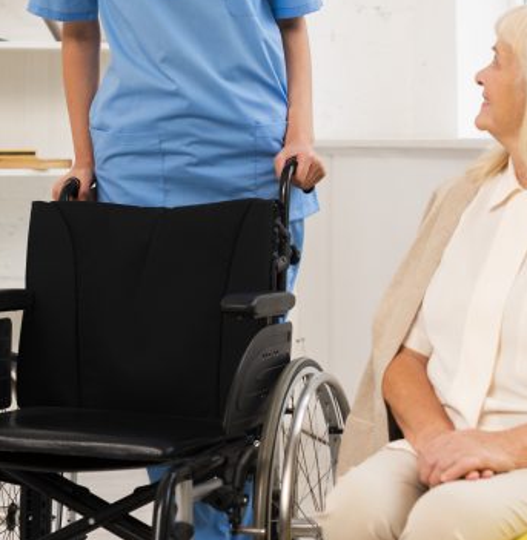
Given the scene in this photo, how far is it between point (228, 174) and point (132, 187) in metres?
0.16

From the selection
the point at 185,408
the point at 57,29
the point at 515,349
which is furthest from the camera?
the point at 57,29

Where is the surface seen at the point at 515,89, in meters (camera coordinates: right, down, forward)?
(0.32, -0.23, 1.77)

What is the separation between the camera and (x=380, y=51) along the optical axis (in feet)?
13.3

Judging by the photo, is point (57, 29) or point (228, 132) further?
point (57, 29)

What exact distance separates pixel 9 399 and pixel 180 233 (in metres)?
0.37

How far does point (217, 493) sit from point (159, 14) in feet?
2.65

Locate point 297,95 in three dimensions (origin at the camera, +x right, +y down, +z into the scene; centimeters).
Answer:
(6, -30, 234)

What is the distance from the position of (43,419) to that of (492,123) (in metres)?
0.75

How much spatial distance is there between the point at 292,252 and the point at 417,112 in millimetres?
1848

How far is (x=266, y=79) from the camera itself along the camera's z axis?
2.29 m

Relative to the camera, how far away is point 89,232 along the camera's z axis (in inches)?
86.2

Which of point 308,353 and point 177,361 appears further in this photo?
point 308,353

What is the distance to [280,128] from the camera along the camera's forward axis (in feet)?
7.56

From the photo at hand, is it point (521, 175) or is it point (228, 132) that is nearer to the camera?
point (521, 175)

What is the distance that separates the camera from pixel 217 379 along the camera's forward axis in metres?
2.09

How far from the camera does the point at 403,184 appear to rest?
3.41m

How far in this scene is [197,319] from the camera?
2121 millimetres

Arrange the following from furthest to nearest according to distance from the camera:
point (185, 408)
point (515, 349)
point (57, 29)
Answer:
1. point (57, 29)
2. point (185, 408)
3. point (515, 349)

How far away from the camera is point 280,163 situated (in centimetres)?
223

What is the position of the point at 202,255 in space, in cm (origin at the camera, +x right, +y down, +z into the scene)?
(-9, -2, 213)

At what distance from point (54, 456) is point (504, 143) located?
2.46 feet

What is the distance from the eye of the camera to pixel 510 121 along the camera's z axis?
1.79m
